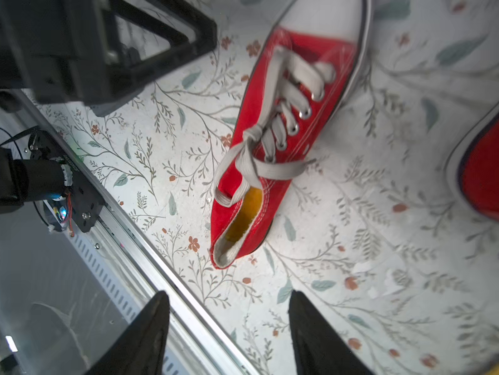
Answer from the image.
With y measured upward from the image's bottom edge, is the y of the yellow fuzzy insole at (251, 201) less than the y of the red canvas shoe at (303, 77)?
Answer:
yes
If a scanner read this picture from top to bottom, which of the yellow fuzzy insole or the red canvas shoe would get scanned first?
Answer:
the red canvas shoe
